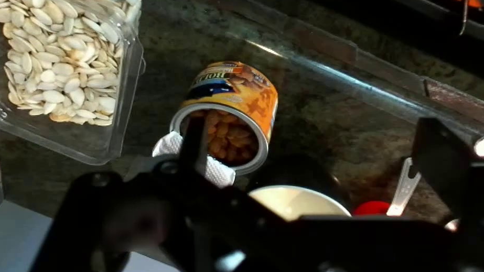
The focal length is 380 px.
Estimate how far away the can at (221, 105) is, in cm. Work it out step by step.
Physical span ≈ 8.1 cm
Edges: (191, 85), (270, 137)
Apparent span = sqrt((270 - 191)^2 + (137 - 85)^2) = 95 px
Distance from the camera = focal length * physical span / apparent span = 380 * 8.1 / 95 = 32.4 cm
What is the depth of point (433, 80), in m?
0.50
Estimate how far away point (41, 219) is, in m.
0.67
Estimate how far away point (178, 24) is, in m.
0.34
